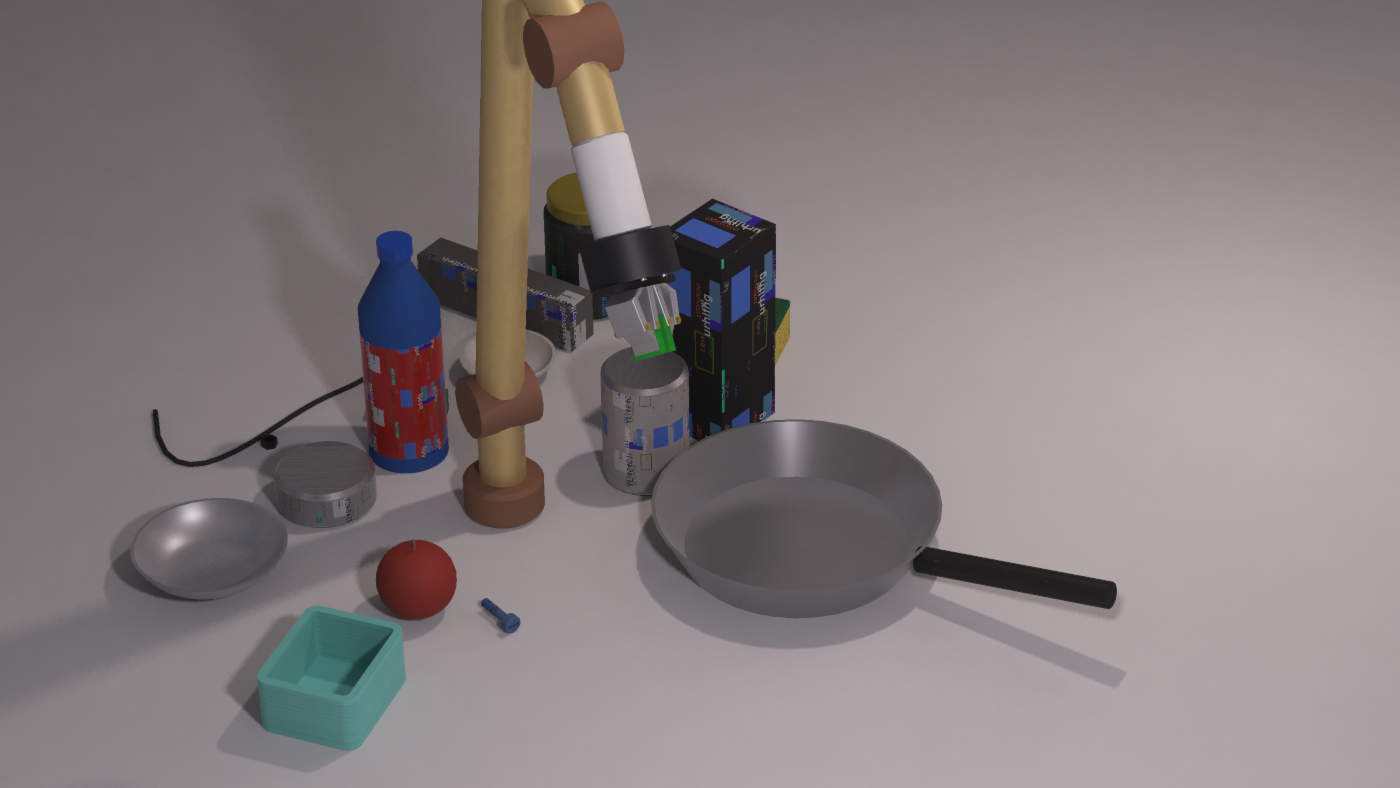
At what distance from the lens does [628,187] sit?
7.612 ft

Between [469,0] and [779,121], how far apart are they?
0.42 m

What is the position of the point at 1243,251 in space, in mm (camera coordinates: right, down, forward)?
(515, -135, 3057)

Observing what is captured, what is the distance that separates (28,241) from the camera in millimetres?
3087

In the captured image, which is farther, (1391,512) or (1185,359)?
(1185,359)

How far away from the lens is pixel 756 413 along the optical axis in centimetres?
281.7

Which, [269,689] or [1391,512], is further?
[1391,512]

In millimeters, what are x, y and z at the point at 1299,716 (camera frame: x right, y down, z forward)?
(465, 250, 2499)

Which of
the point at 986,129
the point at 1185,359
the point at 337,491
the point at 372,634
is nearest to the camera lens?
the point at 372,634

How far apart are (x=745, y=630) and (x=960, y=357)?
439 mm

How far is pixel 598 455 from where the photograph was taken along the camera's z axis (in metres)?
2.79

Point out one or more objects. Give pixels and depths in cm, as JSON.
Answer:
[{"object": "can", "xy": [325, 484], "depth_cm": 270.0}, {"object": "bowl", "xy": [209, 547], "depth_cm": 268.0}]

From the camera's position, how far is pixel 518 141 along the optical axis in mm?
2468

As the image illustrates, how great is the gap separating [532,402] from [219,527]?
0.28 metres

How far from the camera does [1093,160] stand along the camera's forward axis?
319.9 cm

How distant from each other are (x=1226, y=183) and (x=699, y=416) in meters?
0.67

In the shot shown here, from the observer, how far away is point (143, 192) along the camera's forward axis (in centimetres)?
316.1

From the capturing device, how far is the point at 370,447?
2.78 m
